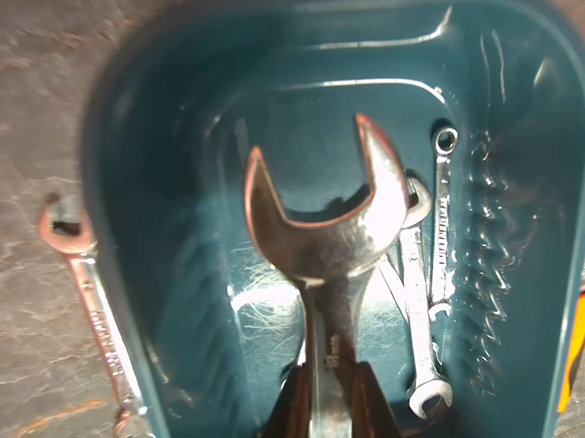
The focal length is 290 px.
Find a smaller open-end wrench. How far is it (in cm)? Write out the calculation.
Position in the image: (445, 139)
Opposite edges: (441, 311), (445, 125)
Apparent span = sqrt((445 - 441)^2 + (311 - 125)^2) = 186 px
Actual span: about 10.5 cm
Depth = focal length * actual span / apparent span = 290 * 10.5 / 186 = 16.4 cm
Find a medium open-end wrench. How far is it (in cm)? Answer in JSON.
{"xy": [75, 247], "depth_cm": 14.7}
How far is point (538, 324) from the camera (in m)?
0.130
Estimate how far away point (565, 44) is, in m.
0.089
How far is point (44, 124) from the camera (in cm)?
13.5
